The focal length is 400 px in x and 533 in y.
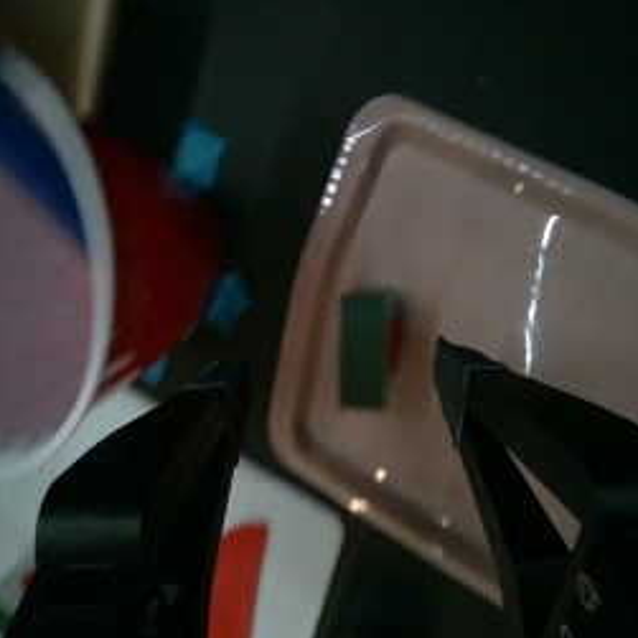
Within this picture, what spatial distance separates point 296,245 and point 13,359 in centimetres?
12.1

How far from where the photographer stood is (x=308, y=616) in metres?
0.223

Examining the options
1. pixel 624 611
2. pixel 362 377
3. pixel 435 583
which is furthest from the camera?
pixel 435 583

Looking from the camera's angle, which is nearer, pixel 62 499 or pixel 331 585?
pixel 62 499

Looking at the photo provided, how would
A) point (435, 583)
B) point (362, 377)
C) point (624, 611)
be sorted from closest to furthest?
1. point (624, 611)
2. point (362, 377)
3. point (435, 583)

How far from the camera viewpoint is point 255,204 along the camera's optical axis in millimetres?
205

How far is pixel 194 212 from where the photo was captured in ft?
0.606

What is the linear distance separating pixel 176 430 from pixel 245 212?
130 millimetres

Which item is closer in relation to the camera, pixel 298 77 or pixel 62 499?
pixel 62 499

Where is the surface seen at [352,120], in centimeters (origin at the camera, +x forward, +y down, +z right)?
(18.7, -7.0, 1.5)

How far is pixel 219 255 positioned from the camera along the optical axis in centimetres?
20.6

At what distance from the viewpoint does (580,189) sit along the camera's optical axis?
0.163 meters

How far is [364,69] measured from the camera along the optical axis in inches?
7.23

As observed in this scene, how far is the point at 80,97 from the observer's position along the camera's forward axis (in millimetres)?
208

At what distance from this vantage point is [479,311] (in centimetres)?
18.3

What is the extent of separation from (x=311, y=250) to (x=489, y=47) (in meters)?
0.102

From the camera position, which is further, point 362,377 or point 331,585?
point 331,585

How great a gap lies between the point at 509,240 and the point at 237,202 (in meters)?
0.132

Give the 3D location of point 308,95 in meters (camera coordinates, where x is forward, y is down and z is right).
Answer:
(0.191, -0.080, -0.005)

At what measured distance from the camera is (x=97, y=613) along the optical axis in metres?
0.066

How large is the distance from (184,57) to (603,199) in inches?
7.97

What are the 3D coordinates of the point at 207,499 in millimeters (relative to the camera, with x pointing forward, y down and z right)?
(113, 38, -32)

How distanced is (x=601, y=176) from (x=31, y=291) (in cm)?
23.0
